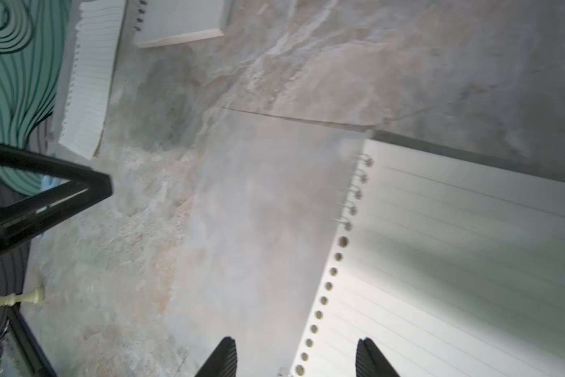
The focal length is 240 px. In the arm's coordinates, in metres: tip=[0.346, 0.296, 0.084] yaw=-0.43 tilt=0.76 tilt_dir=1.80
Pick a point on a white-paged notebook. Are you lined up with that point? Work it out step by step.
White-paged notebook: at (477, 268)
Spot straight below the gripper: (350, 309)
Offset right in the picture: about 0.069 m
Offset up in the picture: about 0.029 m
Picture right, in the arm's axes = (cos(yaw), sin(yaw)) = (cos(-0.43), sin(-0.43)) = (0.909, -0.417)
Picture up, in the arm's axes = (-sin(yaw), cos(yaw)) = (0.417, 0.909)
Move = offset right * picture right + offset up * picture up = 0.069 * (0.909, -0.417) + 0.029 * (0.417, 0.909) = (0.075, -0.002) m
Target = tip + move = (0.346, 0.296) + (0.075, -0.002) = (0.421, 0.294) m
Length of the move = sqrt(0.075^2 + (-0.002)^2) = 0.075 m
Lined up (within 0.02 m)? 0.075 >= 0.02, so no
